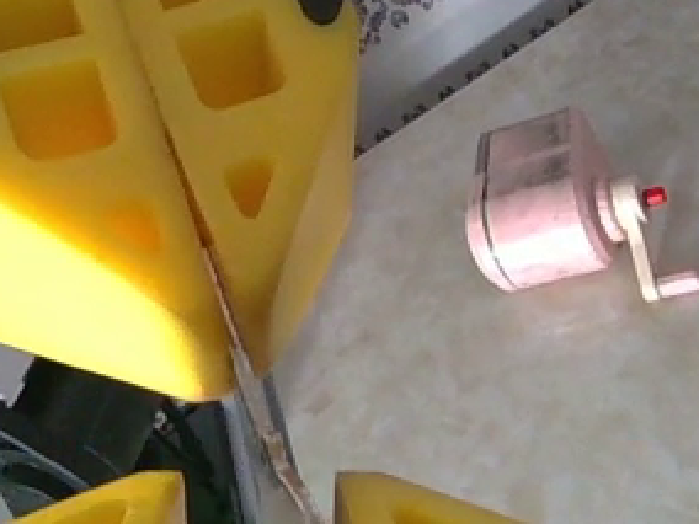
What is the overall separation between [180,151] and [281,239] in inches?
0.54

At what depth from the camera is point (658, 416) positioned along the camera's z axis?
434 millimetres

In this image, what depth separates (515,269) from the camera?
1.635 feet

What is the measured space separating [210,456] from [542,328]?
0.638 feet

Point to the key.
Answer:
(274, 451)

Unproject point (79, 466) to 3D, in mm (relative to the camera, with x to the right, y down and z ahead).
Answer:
(-116, 87, 417)

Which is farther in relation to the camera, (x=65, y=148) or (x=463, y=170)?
(x=463, y=170)

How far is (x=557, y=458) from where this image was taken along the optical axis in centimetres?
44.5

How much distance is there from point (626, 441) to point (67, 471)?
0.238 metres

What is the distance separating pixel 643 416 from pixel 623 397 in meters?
0.014

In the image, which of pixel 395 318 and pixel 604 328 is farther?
pixel 395 318

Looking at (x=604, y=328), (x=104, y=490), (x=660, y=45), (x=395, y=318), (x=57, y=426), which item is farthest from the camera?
(x=660, y=45)

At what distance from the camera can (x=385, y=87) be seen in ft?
2.492

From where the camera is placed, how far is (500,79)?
678 millimetres

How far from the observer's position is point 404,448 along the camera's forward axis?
1.621ft

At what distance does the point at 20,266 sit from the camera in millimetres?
98

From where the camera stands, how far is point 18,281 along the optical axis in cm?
10.0

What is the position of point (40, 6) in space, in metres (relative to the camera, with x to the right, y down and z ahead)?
(-0.034, -0.028, 0.100)
